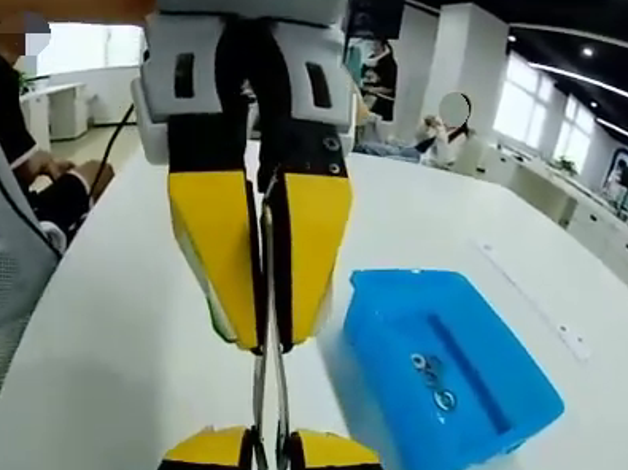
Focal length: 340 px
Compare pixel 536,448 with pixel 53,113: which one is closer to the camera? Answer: Pixel 536,448.
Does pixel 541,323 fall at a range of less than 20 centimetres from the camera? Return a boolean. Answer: False
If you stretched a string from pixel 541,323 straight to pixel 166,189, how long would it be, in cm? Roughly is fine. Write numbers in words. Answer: Fifty-six centimetres.
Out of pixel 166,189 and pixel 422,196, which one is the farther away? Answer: Pixel 422,196.
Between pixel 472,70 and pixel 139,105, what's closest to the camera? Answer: Pixel 139,105.
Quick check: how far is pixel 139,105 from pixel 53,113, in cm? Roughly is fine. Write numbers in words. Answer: Four hundred thirty-six centimetres.
